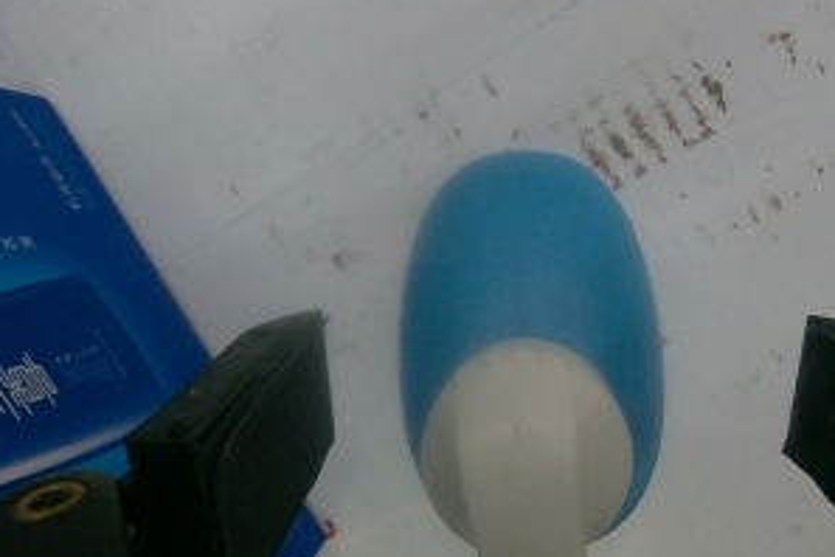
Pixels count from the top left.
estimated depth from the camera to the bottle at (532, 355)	3.8 in
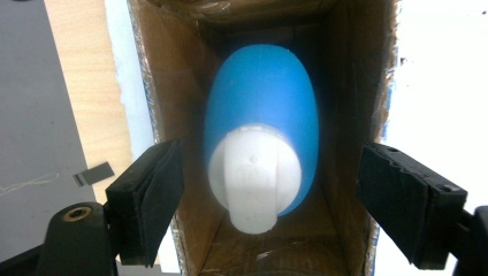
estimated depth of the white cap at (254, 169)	3.2 in
